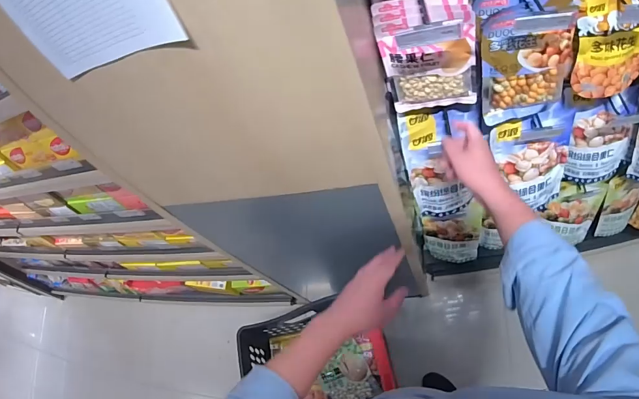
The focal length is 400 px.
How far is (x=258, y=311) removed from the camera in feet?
5.271

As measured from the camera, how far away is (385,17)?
59.7 cm

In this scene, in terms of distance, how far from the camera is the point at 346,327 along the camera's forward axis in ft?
1.722

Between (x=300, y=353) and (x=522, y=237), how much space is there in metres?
0.317

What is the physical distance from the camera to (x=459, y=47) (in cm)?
61.6

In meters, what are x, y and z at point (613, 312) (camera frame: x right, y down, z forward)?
(0.323, 0.143, 0.348)

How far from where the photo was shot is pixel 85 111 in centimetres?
49.6

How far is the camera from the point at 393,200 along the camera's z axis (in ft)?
2.295

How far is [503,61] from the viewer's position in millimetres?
592

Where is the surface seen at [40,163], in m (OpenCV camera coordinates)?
(-0.649, -0.056, 0.760)

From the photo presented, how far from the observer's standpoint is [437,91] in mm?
718

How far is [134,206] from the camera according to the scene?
924 mm

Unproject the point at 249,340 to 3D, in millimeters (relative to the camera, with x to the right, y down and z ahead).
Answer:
(-218, 440, 1167)

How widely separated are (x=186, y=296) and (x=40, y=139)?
106.8 cm

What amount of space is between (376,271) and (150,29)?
446 mm
